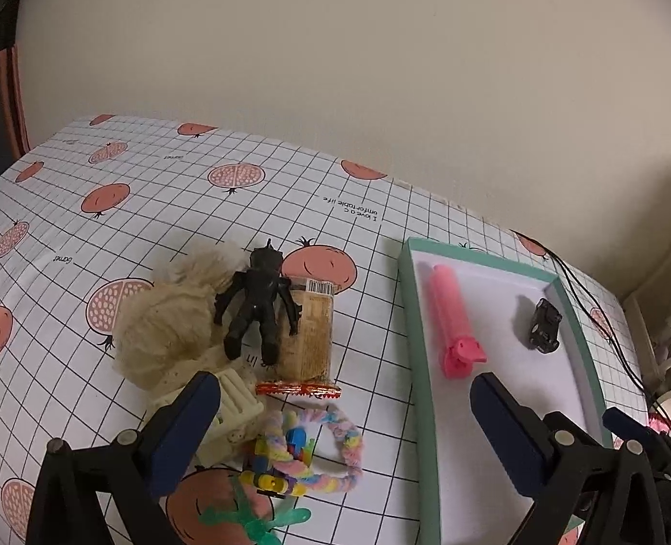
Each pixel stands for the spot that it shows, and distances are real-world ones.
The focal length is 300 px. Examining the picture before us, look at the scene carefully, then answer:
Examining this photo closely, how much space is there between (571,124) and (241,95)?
0.540m

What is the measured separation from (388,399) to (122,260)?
0.883 ft

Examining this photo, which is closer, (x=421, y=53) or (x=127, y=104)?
(x=421, y=53)

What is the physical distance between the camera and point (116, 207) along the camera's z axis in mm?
276

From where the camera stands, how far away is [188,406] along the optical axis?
3.12 inches

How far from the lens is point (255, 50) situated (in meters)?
0.377

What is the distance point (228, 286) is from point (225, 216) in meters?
0.122

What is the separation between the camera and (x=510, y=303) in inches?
11.69

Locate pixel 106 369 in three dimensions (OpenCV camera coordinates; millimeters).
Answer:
(-176, 70, 167)

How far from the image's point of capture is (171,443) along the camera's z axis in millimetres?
65

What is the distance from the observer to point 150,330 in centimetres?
14.4

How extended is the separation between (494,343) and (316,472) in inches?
7.94

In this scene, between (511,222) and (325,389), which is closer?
(325,389)

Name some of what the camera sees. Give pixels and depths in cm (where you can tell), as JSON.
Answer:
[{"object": "pastel braided ring", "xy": [316, 446]}, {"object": "small black toy car", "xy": [544, 326], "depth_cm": 25.2}, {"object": "pink clip-like toy", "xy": [454, 320], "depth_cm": 23.3}, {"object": "cream crate", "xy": [234, 417], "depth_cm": 12.9}, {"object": "green-rimmed white tray", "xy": [411, 325], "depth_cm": 23.8}, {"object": "snack packet", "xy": [314, 335], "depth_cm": 20.1}]

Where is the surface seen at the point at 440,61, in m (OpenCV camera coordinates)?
(0.145, -0.305, 0.326)

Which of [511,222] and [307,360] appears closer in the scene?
[307,360]

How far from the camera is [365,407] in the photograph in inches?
7.76

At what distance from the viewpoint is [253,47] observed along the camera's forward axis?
37.4 centimetres
